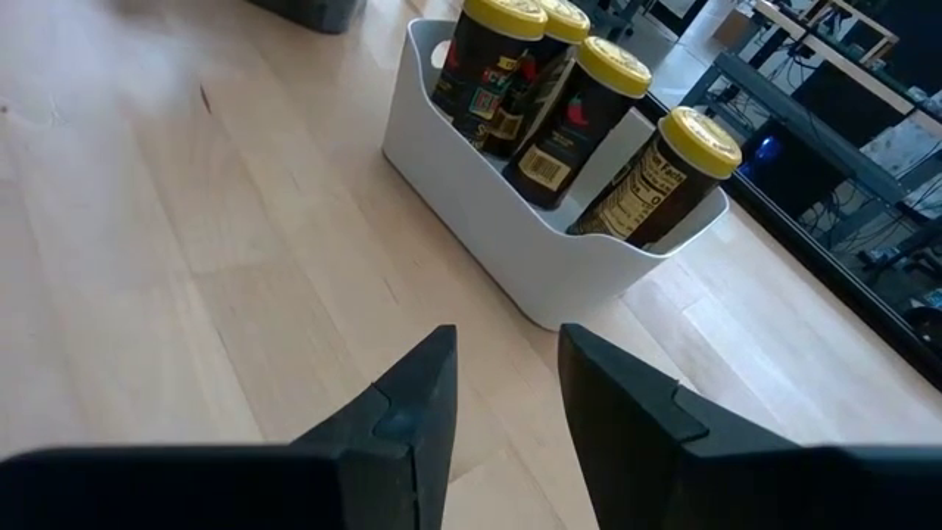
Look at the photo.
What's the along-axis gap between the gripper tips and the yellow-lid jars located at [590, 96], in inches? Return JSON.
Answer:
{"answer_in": 8.0}
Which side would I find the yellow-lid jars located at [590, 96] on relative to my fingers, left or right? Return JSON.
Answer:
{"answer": "right"}
